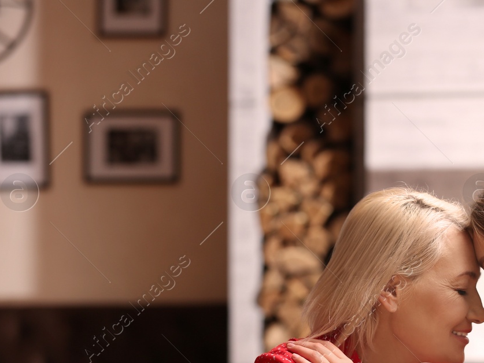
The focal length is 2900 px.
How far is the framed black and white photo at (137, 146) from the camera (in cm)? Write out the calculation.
Edges: (84, 146), (179, 146)
True size ≈ 30.1 cm
Size in the image = 179 - 84 = 95 px
Depth = focal length * true size / size in the image = 2900 * 30.1 / 95 = 918.8 cm
